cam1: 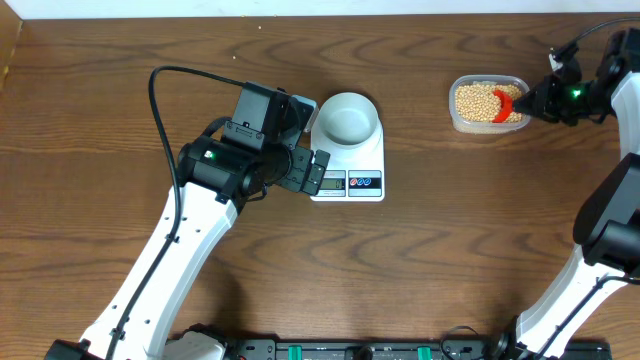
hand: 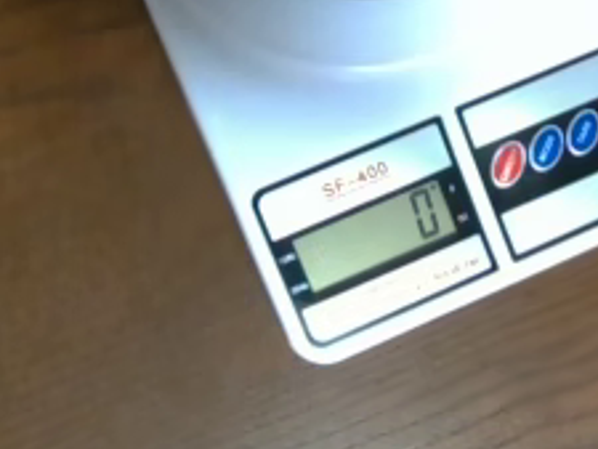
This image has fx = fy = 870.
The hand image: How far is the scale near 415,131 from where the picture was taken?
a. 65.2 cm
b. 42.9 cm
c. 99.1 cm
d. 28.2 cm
d.
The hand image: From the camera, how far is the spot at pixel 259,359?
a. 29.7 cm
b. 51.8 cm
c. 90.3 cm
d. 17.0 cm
a.
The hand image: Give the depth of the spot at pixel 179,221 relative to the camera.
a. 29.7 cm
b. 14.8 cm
a.
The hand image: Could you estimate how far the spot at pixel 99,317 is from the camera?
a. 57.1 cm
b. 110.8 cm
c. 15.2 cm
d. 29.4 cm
d.
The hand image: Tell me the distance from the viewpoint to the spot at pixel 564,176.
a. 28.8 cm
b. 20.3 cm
a.
